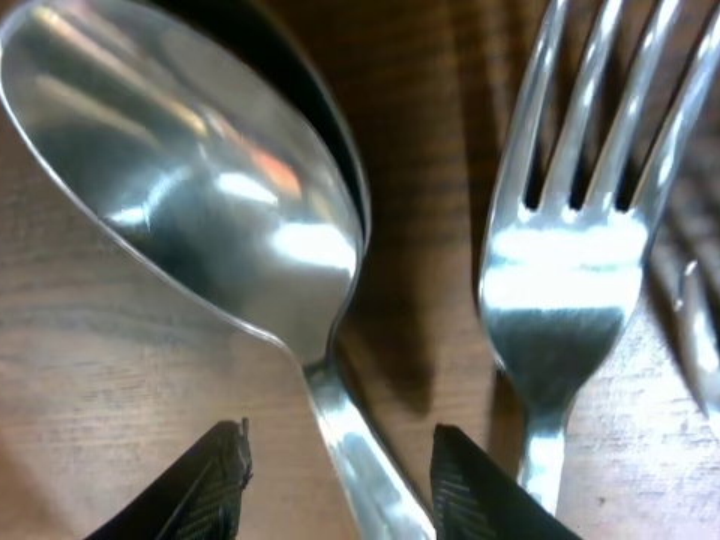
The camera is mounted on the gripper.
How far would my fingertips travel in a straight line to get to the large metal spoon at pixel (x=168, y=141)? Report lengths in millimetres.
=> 63mm
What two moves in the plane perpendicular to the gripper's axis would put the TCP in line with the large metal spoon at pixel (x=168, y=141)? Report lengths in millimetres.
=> left 26mm, up 57mm
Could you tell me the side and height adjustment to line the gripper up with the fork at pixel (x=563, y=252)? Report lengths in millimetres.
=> right 38mm, up 40mm
